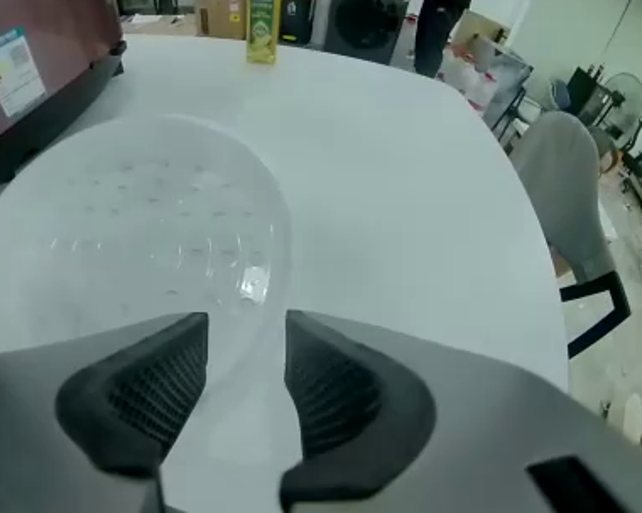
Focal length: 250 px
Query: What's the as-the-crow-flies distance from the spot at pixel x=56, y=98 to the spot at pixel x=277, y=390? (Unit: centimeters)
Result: 29.3 cm
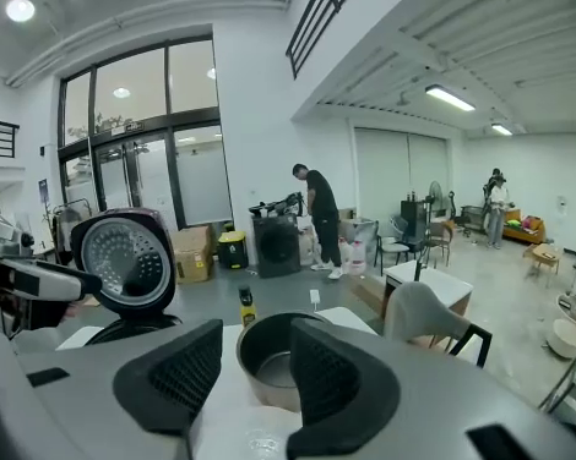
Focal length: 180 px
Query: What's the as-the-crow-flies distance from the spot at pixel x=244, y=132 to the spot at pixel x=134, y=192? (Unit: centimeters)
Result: 225.5 cm
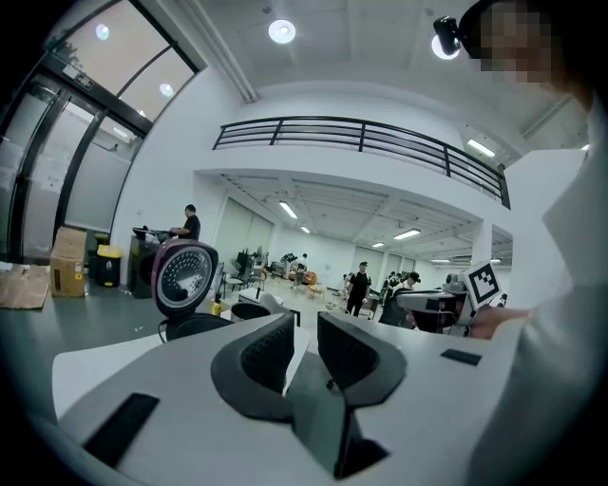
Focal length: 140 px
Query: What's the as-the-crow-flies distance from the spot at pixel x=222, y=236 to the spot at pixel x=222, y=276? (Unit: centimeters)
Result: 118.4 cm
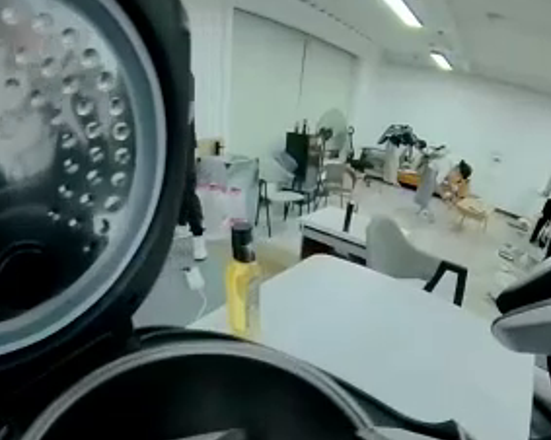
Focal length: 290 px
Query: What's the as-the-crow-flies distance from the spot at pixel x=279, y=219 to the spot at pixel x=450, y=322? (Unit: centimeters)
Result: 318.8 cm
